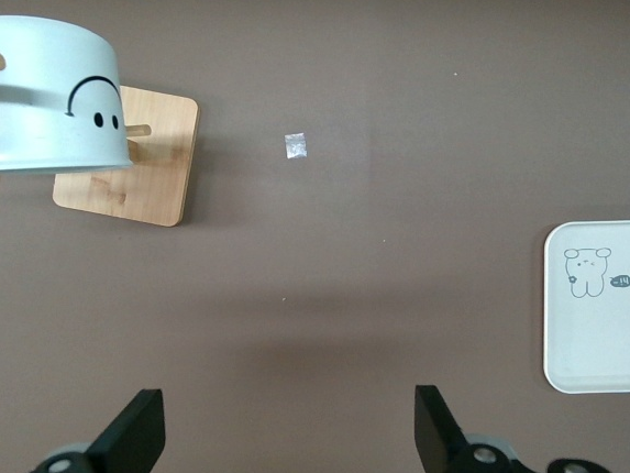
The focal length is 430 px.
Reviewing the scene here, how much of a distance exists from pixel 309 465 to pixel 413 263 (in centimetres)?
30.0

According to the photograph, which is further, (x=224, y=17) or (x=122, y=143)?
(x=224, y=17)

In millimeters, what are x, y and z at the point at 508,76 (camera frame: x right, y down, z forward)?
(240, -198, 522)

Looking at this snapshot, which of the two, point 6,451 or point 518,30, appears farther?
point 6,451

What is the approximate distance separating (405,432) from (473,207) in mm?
305

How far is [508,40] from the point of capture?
519mm

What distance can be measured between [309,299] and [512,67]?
1.262 feet

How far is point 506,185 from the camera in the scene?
531 millimetres

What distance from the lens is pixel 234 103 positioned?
1.742ft

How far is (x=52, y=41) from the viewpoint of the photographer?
252 millimetres

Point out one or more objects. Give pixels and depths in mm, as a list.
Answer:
- tray [612,308]: 537 mm
- small pale scrap [295,146]: 533 mm
- cup [46,99]: 251 mm

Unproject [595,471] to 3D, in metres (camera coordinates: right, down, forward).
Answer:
(0.062, 0.052, 0.093)

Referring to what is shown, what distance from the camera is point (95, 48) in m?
0.272

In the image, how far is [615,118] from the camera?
1.716 feet

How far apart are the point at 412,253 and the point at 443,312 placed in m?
0.086

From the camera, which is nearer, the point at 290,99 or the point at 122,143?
the point at 122,143

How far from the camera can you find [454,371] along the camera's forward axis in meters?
0.547

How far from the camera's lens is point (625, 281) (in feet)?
1.754
